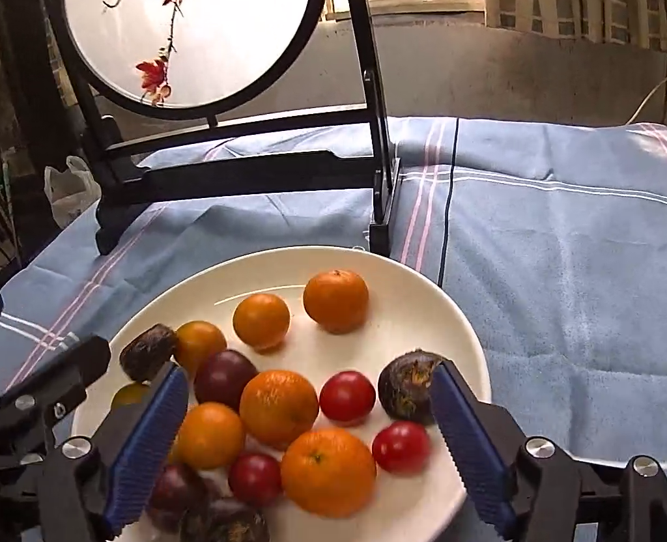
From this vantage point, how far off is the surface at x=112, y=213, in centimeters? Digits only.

45.2

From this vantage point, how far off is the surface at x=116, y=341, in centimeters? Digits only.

26.3

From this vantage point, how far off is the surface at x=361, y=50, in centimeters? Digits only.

30.1

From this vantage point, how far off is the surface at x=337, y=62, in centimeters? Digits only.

95.8

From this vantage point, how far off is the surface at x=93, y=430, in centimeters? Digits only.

21.0

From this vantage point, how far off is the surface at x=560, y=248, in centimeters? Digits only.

30.8

